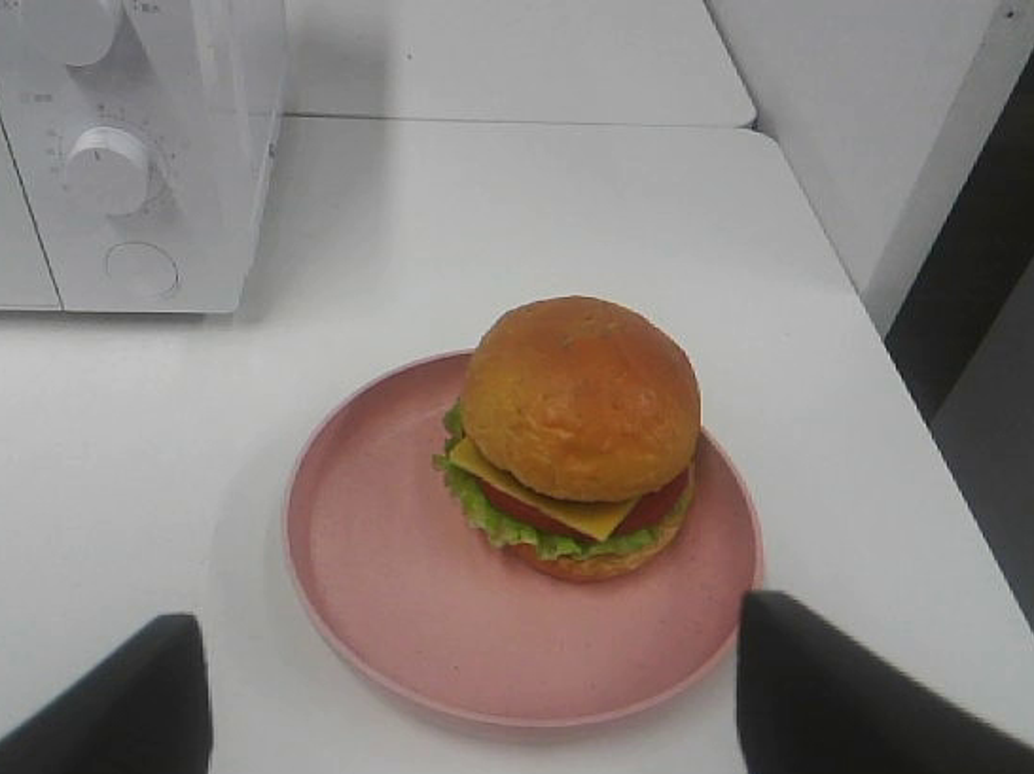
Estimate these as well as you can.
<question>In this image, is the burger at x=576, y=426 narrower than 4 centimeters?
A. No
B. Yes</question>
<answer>A</answer>
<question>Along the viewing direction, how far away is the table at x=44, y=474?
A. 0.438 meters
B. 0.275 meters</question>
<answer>A</answer>
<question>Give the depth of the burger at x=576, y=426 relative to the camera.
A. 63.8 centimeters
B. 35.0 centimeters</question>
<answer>B</answer>
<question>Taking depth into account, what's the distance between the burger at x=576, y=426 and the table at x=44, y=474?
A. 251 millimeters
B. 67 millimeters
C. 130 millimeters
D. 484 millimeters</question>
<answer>A</answer>
